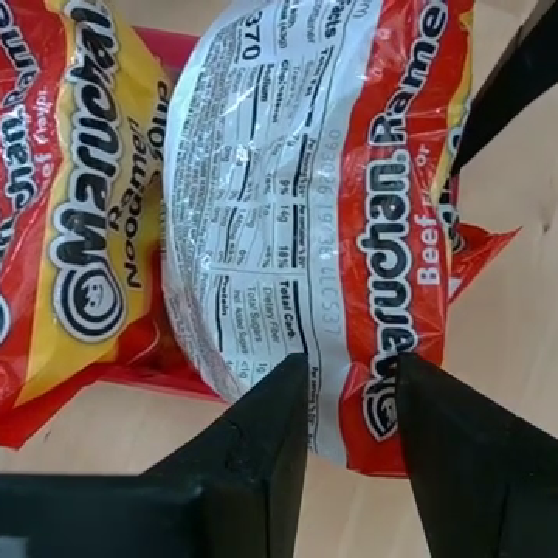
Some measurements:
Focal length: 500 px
Query: Give the horizontal offset in the image from the fingertips to the red Maruchan packet located at (70, 86).
(1) right by 7.2cm (2) left by 7.2cm
Result: 2
Query: Please tell me how far I should go up or down in the gripper's own frame to center on the red Maruchan packet located at (70, 86).
(1) up by 6.0cm (2) down by 6.0cm
Result: 1
Query: how far is the red Maruchan packet located at (70, 86) in front of gripper along the direction its pointing
(1) 4.6cm (2) 7.4cm
Result: 1
